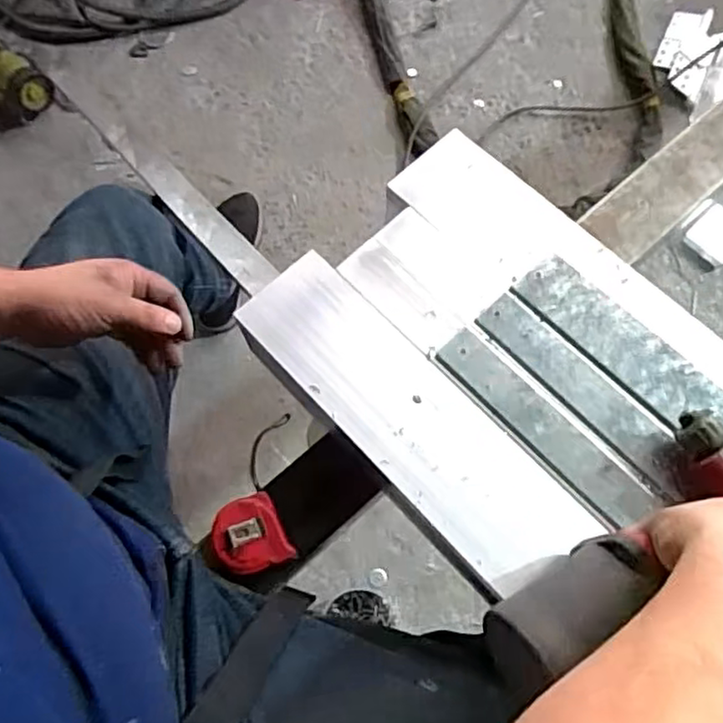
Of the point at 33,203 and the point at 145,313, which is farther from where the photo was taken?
the point at 33,203

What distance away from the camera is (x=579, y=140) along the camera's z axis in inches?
52.77

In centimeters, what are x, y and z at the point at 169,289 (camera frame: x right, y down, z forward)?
(-16.0, -6.0, 54.7)

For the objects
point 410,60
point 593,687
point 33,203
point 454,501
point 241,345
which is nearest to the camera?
point 593,687

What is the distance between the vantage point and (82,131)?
4.406 ft

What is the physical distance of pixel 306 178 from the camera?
1297 mm

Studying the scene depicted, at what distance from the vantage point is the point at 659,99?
51.94 inches

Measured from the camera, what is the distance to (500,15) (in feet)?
4.79

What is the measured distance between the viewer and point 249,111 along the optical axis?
4.451ft

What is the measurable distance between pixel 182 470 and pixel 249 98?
2.550 ft

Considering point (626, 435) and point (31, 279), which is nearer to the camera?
point (31, 279)

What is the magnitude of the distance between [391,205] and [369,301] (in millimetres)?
116

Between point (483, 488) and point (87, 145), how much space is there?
3.826 ft

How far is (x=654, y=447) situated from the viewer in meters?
0.57

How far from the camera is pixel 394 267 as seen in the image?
24.64 inches

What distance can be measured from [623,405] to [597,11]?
1244 mm

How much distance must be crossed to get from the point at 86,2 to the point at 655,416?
1412 millimetres

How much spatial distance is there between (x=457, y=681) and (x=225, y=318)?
75.1 cm

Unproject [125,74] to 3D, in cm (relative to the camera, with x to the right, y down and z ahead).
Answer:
(-49.1, -59.7, 135.6)

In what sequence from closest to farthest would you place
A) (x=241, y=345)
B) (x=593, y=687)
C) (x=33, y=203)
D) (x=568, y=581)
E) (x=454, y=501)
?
(x=593, y=687)
(x=568, y=581)
(x=454, y=501)
(x=241, y=345)
(x=33, y=203)

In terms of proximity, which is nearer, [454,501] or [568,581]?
[568,581]

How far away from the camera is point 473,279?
625 millimetres

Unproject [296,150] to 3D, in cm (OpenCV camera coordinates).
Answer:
(-13.1, -42.3, 132.1)
